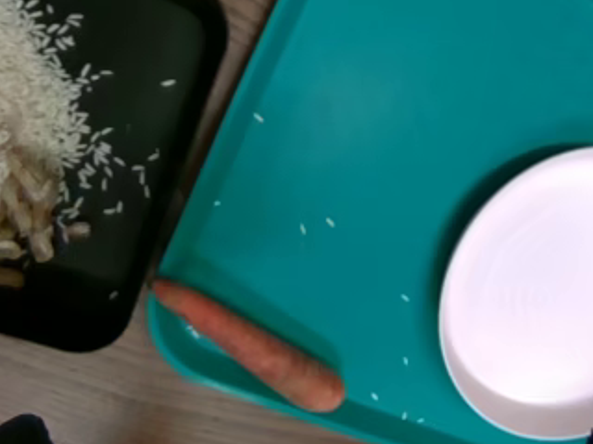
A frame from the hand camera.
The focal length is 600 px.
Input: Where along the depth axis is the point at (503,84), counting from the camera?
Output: Looks like 33 cm.
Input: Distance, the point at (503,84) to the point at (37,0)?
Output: It's about 24 cm.
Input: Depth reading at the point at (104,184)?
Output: Looks like 31 cm.
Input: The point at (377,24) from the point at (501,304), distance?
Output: They're about 18 cm apart.
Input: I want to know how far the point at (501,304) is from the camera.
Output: It's 36 cm away.
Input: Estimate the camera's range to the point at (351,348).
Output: Roughly 36 cm from the viewpoint.
